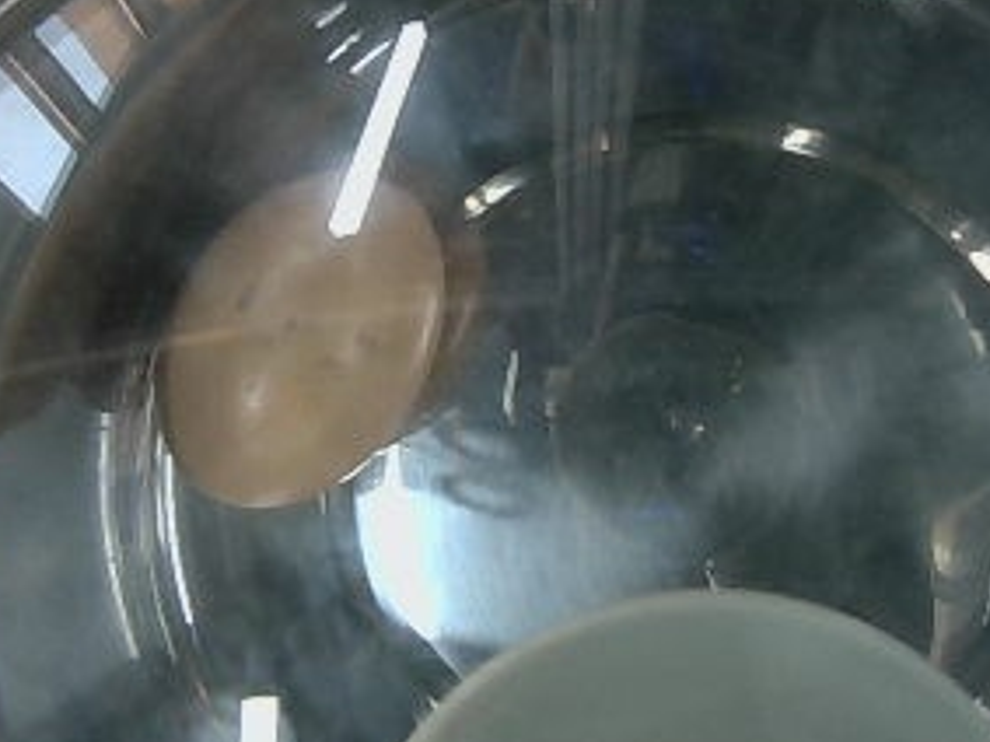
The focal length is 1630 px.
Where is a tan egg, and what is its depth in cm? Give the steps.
Position in the image: (302, 337)
Edges: (242, 504), (339, 238)
Apparent span = √((339 - 242)² + (504 - 238)²) = 283 px
Physical span ≈ 4.6 cm
Depth = focal length · physical span / apparent span = 1630 · 4.6 / 283 = 26.5 cm
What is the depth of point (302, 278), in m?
0.255
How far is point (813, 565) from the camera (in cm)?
29.1
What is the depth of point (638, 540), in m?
0.289
